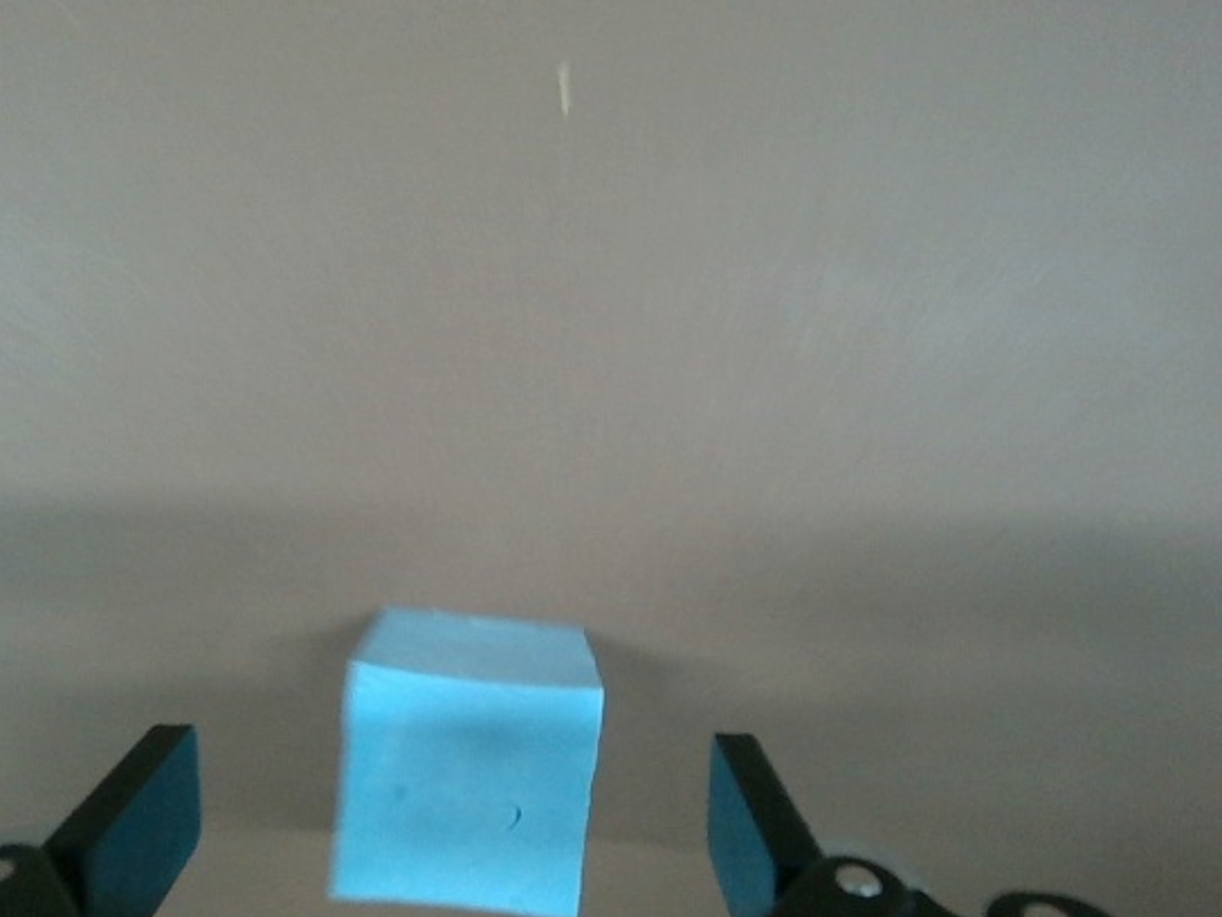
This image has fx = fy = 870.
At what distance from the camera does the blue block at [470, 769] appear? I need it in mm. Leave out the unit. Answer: 181
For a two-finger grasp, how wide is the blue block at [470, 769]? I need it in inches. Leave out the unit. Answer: 2
